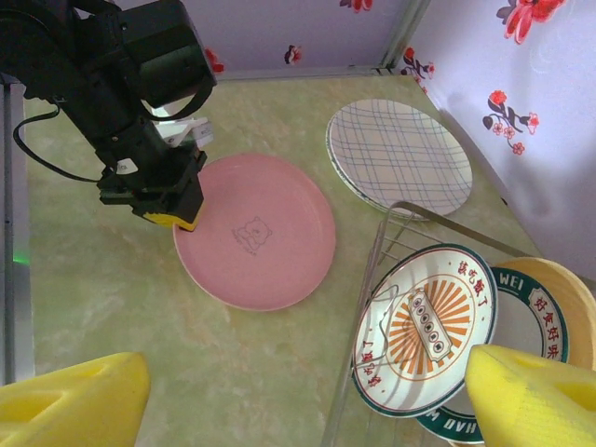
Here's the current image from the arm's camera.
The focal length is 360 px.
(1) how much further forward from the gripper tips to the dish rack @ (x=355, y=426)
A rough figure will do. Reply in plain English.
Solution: Something like 19 cm.
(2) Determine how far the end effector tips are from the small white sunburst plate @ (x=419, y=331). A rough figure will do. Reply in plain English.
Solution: It measures 30 cm.
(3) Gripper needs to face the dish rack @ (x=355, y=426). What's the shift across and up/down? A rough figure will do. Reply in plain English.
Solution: It needs 6 cm right and 29 cm down.
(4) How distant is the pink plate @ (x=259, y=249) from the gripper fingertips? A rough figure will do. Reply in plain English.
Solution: Around 37 cm, I'd say.
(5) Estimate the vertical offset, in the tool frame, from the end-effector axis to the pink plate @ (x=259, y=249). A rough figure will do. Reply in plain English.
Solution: The gripper's vertical error to the pink plate @ (x=259, y=249), expressed in its own frame, is 15 cm down.
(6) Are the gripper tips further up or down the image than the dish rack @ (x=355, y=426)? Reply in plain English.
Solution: In the image, the gripper tips appear further up.
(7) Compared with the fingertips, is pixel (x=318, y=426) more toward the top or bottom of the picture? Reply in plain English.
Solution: Pixel (x=318, y=426) is closer to the bottom edge than the fingertips.
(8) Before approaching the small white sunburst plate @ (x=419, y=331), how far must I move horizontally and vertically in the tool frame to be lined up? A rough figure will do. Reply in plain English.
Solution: It's 12 cm right and 17 cm down in the gripper's frame.
